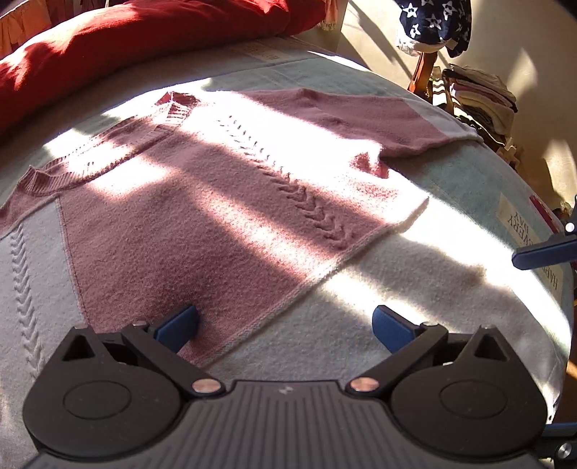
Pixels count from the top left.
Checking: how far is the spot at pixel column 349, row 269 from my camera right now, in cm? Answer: 17.1
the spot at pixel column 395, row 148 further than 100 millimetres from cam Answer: yes
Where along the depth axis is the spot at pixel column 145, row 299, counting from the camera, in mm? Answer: 141
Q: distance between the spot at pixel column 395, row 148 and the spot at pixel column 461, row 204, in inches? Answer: 3.8
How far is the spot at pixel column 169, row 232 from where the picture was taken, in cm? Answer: 17.0
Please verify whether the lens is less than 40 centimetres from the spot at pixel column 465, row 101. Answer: no
